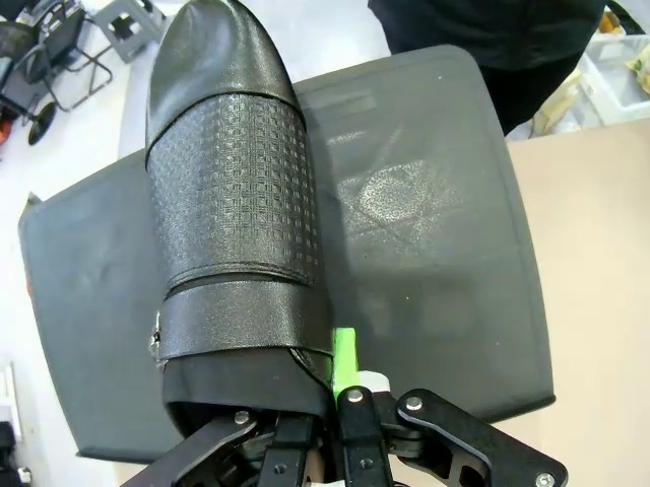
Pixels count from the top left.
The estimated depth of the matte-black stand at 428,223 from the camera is 8.7 in.
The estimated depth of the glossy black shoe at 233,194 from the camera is 4.6 in.
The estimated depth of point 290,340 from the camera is 4.2 in.
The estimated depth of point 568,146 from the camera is 11.7 in.
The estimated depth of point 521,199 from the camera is 8.3 in.
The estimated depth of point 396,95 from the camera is 8.8 in.
